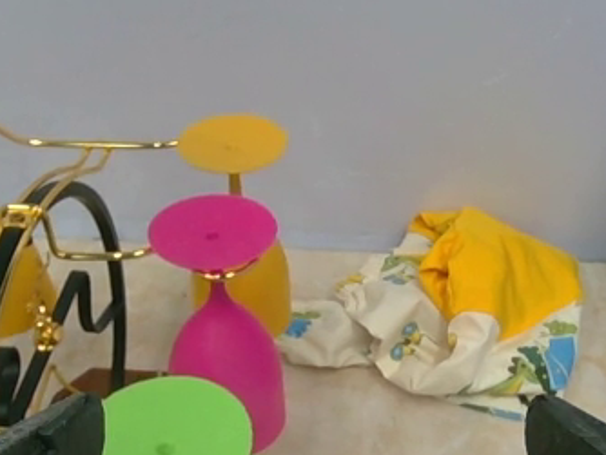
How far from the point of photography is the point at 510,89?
0.72 m

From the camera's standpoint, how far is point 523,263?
692 millimetres

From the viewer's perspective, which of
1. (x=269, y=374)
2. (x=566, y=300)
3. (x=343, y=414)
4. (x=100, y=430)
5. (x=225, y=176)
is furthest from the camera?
(x=225, y=176)

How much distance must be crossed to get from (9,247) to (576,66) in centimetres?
55.4

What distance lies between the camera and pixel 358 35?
0.70 meters

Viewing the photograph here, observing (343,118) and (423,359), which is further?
(343,118)

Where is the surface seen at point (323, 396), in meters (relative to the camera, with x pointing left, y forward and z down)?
(-0.020, 0.659, 0.159)

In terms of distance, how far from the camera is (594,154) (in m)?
0.76

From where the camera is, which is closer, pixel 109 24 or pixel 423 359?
pixel 423 359

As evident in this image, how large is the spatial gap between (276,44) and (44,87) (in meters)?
0.24

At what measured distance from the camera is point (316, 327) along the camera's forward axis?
690 mm

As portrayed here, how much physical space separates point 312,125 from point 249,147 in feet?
0.91

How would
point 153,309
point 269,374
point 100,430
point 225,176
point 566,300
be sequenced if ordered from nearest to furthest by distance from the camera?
point 100,430
point 269,374
point 566,300
point 153,309
point 225,176

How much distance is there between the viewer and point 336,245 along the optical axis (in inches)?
33.46

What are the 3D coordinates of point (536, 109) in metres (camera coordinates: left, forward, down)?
(-0.238, 0.731, -0.119)

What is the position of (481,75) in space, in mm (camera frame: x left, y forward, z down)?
(-176, 714, -149)

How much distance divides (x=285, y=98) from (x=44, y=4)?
241mm

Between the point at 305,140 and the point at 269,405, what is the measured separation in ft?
1.20

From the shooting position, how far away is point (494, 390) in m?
0.64

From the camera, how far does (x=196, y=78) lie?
2.415ft

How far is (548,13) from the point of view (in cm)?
67.2

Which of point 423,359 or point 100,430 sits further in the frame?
point 423,359

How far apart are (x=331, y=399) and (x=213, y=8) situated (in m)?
0.38
